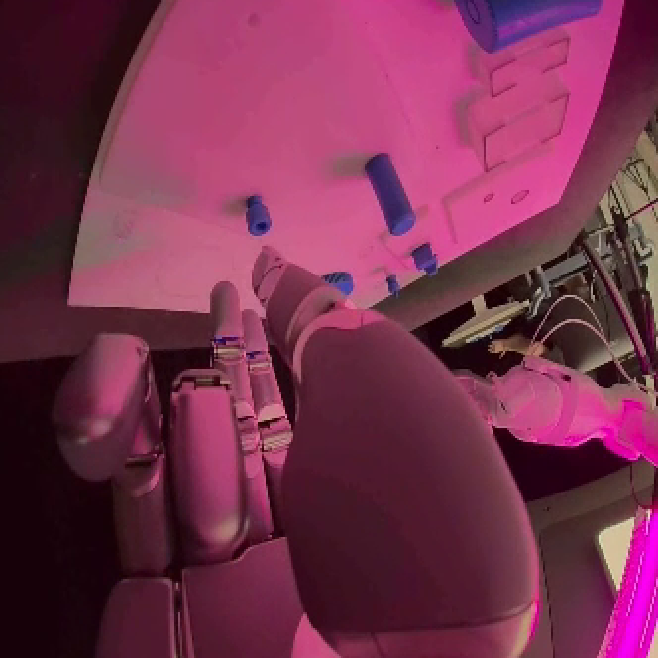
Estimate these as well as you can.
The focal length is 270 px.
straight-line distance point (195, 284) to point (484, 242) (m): 0.362
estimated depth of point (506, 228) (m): 0.305
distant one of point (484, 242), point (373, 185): point (484, 242)
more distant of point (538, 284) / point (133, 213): point (538, 284)
